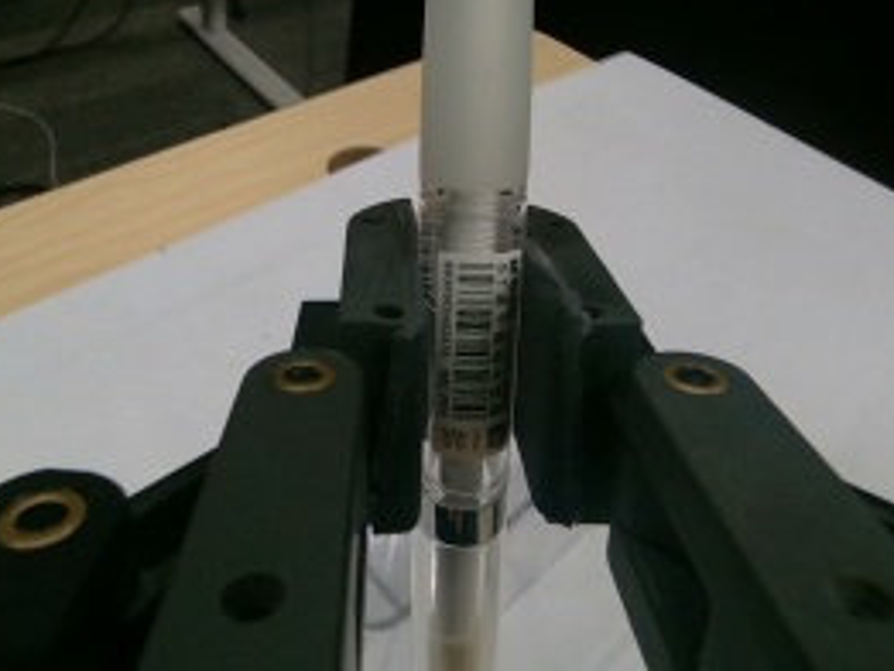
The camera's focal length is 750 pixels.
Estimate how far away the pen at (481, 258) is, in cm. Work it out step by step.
Physical span: about 1.2 cm
Edge pixels: (422, 257), (518, 259)
Apparent span = sqrt((518 - 422)^2 + (259 - 257)^2) = 96 px
Distance from the camera = focal length * physical span / apparent span = 750 * 1.2 / 96 = 9.4 cm
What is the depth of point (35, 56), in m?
1.67
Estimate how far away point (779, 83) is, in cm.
80.0
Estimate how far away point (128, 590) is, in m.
0.06
